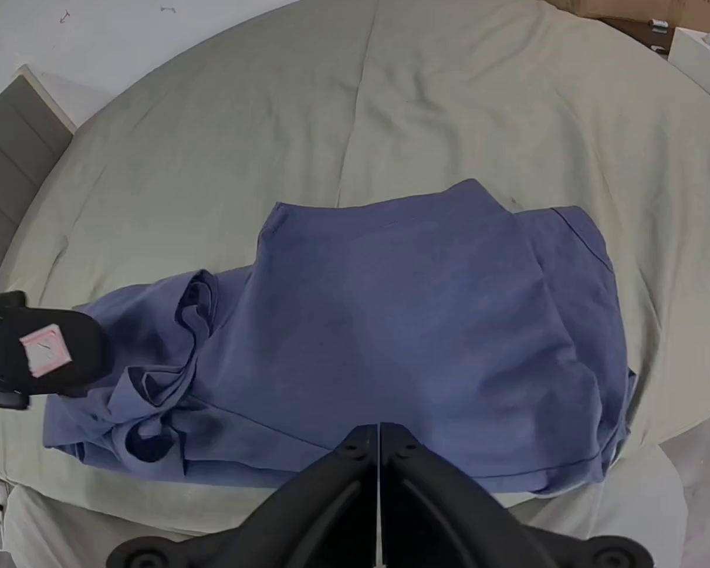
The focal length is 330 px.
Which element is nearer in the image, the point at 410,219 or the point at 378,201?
the point at 410,219

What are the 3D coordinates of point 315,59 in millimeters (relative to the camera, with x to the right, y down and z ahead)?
(-64, -338, 430)

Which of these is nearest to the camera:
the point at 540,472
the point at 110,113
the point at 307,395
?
the point at 540,472

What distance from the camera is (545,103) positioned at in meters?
0.264

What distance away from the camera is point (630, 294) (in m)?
0.163

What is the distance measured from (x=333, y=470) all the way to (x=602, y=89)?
427 mm

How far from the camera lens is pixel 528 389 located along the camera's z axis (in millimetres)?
136

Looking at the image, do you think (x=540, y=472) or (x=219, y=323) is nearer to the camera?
(x=540, y=472)

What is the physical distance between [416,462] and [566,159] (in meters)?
0.261

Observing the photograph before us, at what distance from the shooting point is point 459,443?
137 millimetres

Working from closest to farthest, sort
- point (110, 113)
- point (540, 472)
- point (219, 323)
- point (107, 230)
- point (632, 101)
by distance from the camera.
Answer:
point (540, 472)
point (219, 323)
point (632, 101)
point (107, 230)
point (110, 113)

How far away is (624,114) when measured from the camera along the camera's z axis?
0.772 ft

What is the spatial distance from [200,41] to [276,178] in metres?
0.980

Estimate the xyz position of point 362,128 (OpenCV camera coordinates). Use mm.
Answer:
(6, -151, 302)

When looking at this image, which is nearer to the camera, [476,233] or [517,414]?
[517,414]

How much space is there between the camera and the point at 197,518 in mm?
168

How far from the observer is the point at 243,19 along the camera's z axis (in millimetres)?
802

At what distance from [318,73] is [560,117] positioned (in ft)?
1.031

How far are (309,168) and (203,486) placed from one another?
269mm

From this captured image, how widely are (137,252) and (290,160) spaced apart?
0.635ft

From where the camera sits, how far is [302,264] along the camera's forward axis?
21.6cm

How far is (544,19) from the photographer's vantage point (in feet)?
1.233

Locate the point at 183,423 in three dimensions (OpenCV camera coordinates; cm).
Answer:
(-10.0, 8.0, 16.6)
